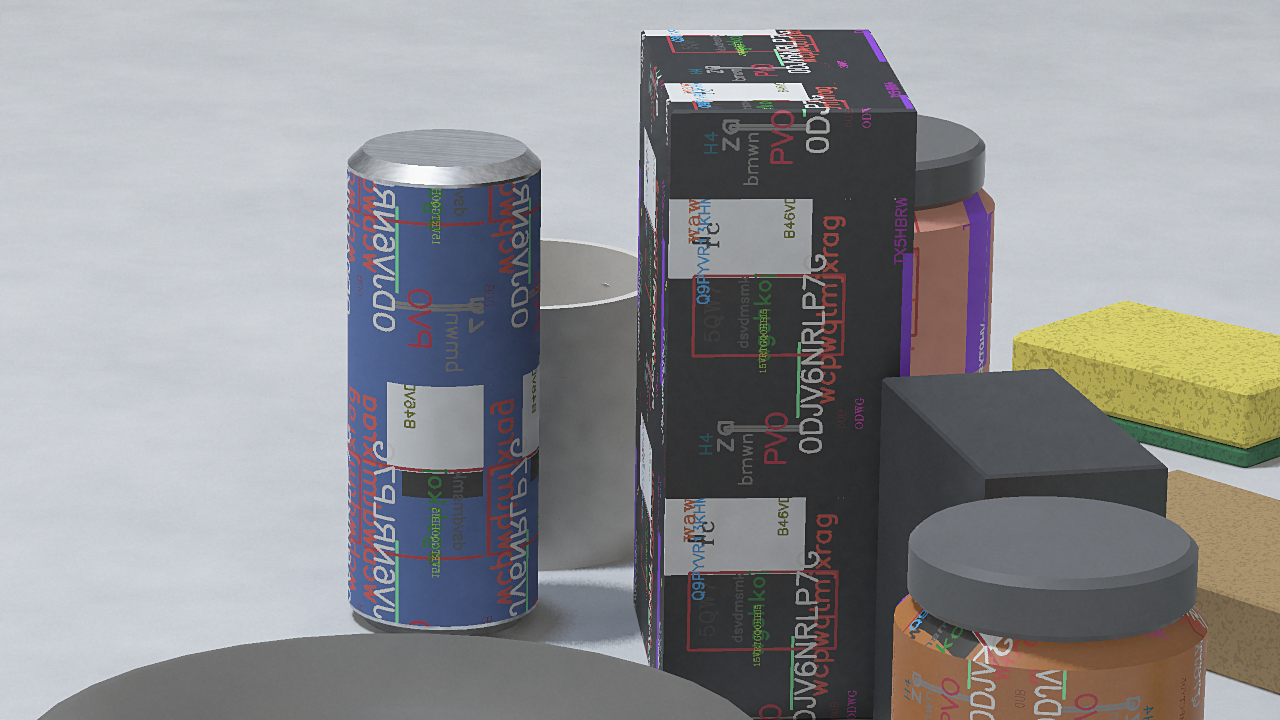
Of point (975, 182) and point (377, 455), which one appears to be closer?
point (377, 455)

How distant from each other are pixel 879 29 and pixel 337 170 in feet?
1.14

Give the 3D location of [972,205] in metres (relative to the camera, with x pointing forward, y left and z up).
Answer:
(1.533, -0.099, 0.046)

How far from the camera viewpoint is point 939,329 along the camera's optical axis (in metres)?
1.53

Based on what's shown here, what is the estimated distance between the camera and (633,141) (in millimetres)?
1997

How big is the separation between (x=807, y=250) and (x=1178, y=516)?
0.19 metres

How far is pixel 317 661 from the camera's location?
1.34 meters

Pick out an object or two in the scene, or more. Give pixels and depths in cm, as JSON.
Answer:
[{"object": "can", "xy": [443, 381], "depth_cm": 139.1}, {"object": "sponge", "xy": [1169, 378], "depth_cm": 159.4}]

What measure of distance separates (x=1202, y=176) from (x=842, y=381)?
648 millimetres

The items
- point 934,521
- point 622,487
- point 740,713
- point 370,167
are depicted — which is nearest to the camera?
point 934,521

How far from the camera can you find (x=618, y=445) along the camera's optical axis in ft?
4.84

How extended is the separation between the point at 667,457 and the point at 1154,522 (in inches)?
7.30

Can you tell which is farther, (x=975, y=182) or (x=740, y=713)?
(x=975, y=182)

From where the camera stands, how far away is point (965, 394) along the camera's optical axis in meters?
1.30

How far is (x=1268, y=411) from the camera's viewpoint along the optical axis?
5.194ft

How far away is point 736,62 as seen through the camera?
136.2 cm

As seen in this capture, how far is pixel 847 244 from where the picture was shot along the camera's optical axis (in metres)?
1.32

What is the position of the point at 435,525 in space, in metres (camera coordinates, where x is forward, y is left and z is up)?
(1.402, 0.056, -0.045)
